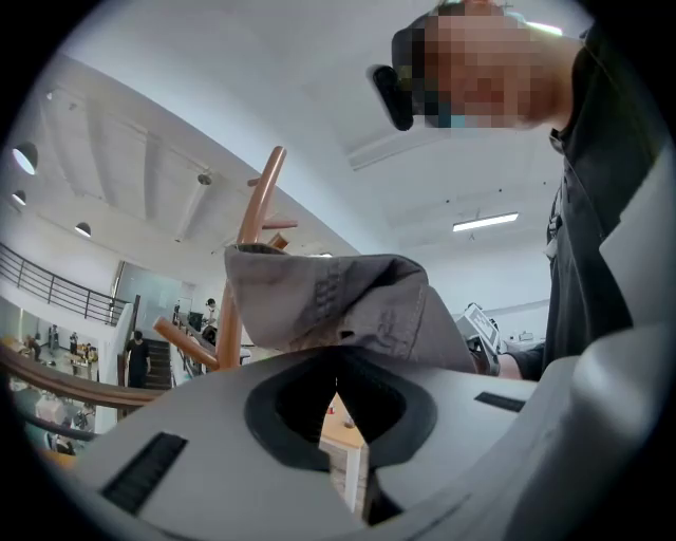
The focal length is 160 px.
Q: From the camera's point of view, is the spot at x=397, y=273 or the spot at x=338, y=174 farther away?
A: the spot at x=338, y=174
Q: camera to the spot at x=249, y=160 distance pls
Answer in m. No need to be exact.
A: about 0.7 meters
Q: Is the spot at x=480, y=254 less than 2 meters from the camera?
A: nope
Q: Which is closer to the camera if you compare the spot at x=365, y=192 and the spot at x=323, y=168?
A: the spot at x=323, y=168
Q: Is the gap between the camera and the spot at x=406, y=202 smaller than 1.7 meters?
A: nope
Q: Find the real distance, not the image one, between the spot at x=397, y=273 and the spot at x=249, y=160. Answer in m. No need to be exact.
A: about 1.0 meters
